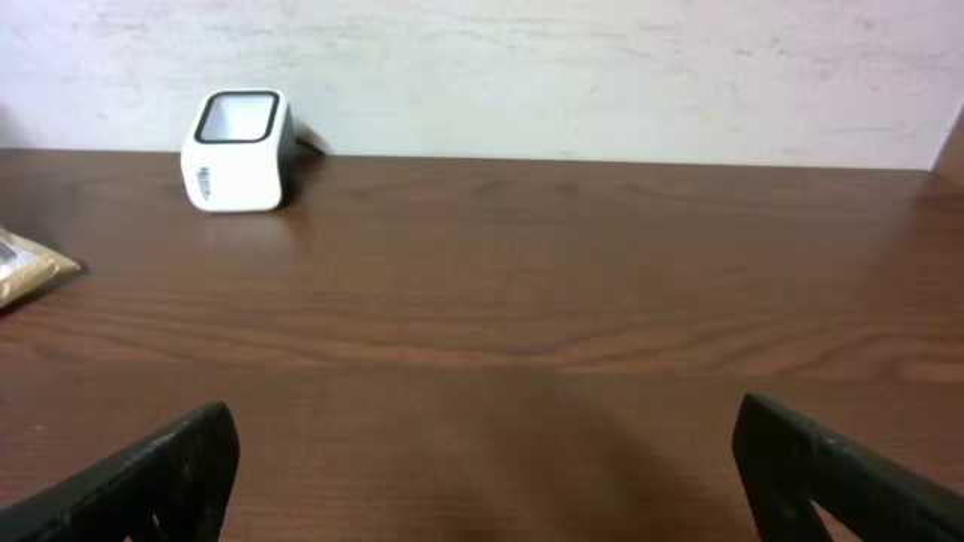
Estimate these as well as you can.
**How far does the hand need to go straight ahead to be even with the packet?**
255 millimetres

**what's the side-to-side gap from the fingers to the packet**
Left by 331 millimetres

